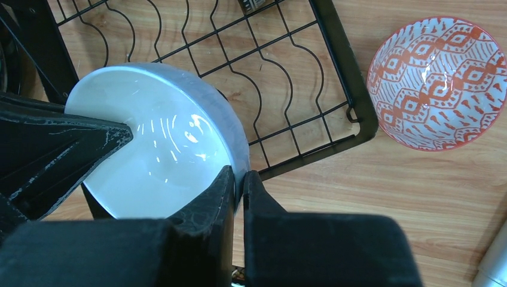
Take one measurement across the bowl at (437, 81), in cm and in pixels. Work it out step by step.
Physical size ≈ 11.6 cm
Edges: (419, 20), (459, 145)
Size in pixels = √((459 - 419)² + (145 - 20)²) = 131 px
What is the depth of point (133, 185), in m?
0.185
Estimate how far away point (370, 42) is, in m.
0.280
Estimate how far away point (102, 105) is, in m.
0.159
